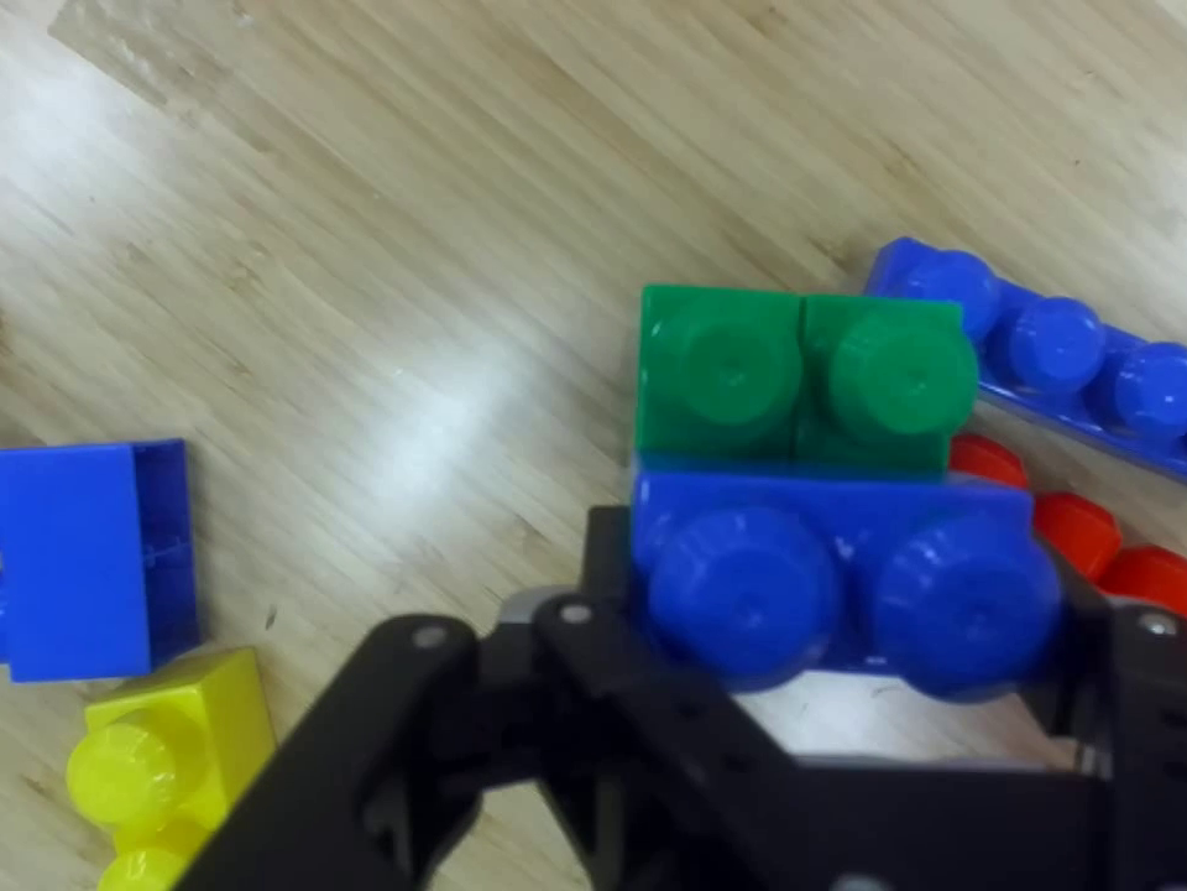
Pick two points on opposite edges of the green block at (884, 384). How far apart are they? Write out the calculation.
Physical size: about 3.0 cm
Edge pixels: (805, 379), (976, 390)
Size in the image = sqrt((976 - 805)^2 + (390 - 379)^2) = 171 px
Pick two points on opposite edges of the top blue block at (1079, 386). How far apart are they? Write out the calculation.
Physical size: about 3.2 cm
Edge pixels: (1062, 429), (1106, 326)
Size in the image = sqrt((1106 - 1062)^2 + (429 - 326)^2) = 112 px
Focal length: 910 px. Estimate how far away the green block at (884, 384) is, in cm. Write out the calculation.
Depth = focal length * physical size / size in the image = 910 * 3.0 / 171 = 16.0 cm
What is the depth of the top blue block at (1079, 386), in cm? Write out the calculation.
Depth = focal length * physical size / size in the image = 910 * 3.2 / 112 = 26.0 cm
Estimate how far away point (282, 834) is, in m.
0.082
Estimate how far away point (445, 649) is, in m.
0.111
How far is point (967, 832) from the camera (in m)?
0.087
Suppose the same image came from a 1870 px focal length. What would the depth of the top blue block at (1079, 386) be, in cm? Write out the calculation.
Depth = focal length * physical size / size in the image = 1870 * 3.2 / 112 = 53.4 cm
